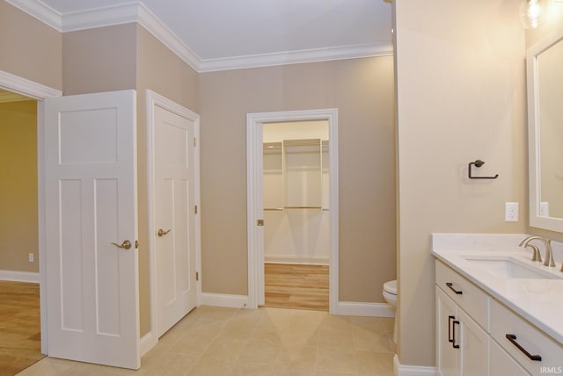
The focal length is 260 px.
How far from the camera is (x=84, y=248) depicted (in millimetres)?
2016

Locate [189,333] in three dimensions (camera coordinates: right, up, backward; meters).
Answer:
(-0.85, -1.35, -2.44)

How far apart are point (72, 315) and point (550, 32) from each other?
145 inches

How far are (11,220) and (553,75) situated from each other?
610 centimetres

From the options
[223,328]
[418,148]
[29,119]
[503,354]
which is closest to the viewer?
[503,354]

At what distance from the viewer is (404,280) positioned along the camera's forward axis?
1.78 metres

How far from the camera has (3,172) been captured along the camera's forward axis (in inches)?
154

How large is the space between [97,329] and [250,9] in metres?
2.78

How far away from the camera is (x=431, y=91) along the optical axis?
174 cm

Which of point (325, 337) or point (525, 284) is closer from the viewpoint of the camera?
point (525, 284)

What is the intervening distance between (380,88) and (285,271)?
298cm

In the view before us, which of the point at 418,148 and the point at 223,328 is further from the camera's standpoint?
the point at 223,328

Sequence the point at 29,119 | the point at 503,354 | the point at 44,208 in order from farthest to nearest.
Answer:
the point at 29,119 → the point at 44,208 → the point at 503,354

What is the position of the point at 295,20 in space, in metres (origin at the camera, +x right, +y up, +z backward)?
(0.12, 1.44, -2.27)

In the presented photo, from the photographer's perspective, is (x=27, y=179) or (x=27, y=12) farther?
(x=27, y=179)

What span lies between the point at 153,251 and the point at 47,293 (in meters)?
0.86

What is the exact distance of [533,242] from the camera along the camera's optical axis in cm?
159

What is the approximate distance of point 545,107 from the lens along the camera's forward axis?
153cm

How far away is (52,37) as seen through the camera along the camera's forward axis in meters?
2.11

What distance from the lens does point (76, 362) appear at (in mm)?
2045

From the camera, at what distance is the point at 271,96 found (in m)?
2.87

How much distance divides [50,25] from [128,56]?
0.68 meters

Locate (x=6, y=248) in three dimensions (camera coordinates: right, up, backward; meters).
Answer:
(-4.05, -0.89, -3.88)
